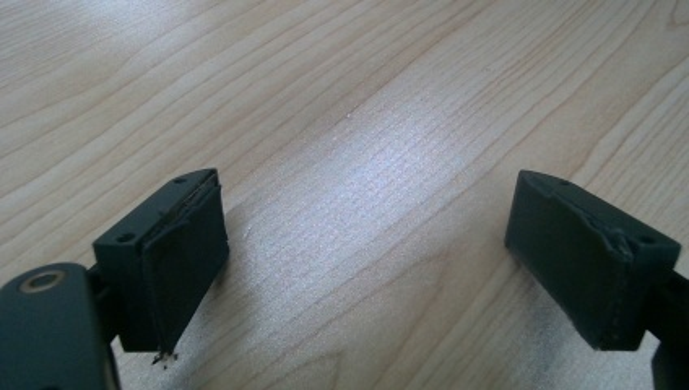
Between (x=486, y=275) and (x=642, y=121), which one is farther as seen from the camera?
(x=642, y=121)

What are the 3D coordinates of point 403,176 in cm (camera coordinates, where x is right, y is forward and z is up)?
(1.9, 11.2, 0.6)

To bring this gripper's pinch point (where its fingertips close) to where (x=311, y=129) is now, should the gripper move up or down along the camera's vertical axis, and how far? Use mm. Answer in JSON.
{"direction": "up", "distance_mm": 24}

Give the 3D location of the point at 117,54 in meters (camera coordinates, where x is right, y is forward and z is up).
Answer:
(-0.085, 0.131, 0.053)

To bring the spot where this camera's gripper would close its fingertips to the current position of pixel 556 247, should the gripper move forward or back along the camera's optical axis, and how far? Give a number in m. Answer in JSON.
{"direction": "back", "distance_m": 0.036}

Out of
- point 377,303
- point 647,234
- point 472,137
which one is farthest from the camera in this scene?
point 472,137

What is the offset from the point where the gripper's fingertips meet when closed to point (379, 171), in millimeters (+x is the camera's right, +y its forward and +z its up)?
(1, 1, 10)

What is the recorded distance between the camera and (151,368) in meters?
0.09

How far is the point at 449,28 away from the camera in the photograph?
0.14 metres

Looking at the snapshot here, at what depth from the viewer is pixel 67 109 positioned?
12.0cm

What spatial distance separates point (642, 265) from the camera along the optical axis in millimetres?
60

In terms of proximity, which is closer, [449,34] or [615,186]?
[615,186]

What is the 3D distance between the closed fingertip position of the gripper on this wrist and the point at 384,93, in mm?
41

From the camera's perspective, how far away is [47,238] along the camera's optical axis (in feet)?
0.33

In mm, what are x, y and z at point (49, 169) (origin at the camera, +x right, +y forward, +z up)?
(-93, 110, 8)

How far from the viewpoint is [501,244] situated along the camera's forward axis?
10.4cm

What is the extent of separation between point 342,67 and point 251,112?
0.124ft

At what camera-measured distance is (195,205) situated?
0.253 feet

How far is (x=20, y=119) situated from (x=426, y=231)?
0.14m

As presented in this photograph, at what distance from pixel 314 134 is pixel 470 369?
83 mm

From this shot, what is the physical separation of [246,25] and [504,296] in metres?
0.13

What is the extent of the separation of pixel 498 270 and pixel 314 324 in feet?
0.18

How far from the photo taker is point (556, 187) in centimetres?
7.9

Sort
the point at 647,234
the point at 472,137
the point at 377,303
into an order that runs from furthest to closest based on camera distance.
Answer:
the point at 472,137
the point at 377,303
the point at 647,234

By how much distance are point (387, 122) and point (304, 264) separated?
55 millimetres

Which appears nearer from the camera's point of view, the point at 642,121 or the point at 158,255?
the point at 158,255

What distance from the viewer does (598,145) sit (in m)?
0.12
